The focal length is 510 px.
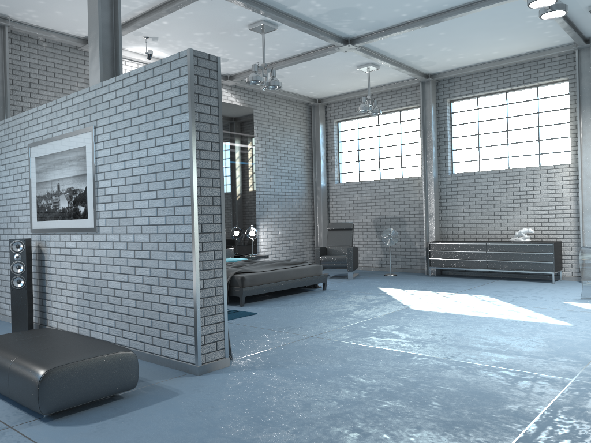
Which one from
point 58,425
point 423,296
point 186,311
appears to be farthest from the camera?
point 423,296

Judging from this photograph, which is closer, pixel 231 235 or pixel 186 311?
pixel 186 311

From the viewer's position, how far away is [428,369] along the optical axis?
3906 mm

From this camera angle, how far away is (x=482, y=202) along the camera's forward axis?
32.1ft

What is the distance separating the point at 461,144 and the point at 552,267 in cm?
304

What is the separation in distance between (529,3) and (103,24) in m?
4.07

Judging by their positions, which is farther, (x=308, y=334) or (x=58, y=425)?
(x=308, y=334)

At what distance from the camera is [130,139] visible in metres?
4.46

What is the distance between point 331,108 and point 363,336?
26.2 ft

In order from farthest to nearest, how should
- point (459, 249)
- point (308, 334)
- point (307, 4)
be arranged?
1. point (459, 249)
2. point (307, 4)
3. point (308, 334)

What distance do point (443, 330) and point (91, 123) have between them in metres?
4.05

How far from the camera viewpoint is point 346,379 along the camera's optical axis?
12.2ft

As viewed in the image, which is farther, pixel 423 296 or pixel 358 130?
pixel 358 130

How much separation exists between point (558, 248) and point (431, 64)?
3.99m

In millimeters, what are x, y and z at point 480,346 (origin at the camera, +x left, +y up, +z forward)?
(-1646, -1112, 4555)

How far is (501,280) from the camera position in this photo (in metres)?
9.09

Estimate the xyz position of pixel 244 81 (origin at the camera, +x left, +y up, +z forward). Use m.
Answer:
(1.02, 2.81, 10.26)

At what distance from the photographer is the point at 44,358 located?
3.21 meters

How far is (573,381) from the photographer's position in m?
3.54

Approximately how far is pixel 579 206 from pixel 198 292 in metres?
7.11

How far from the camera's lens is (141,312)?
173 inches

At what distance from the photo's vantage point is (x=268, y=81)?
749 centimetres

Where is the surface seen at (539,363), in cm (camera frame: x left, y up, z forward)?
(-190, -111, 400)
